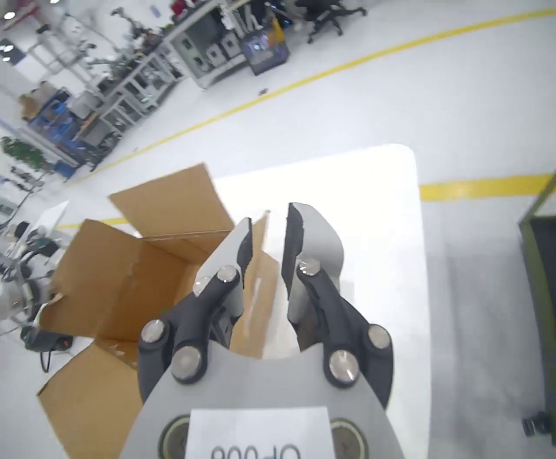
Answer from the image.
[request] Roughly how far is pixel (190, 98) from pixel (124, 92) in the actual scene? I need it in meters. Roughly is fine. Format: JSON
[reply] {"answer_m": 1.8}
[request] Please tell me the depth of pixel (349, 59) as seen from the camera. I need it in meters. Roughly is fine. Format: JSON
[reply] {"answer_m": 1.8}
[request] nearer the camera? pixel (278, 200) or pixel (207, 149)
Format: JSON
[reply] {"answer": "pixel (278, 200)"}
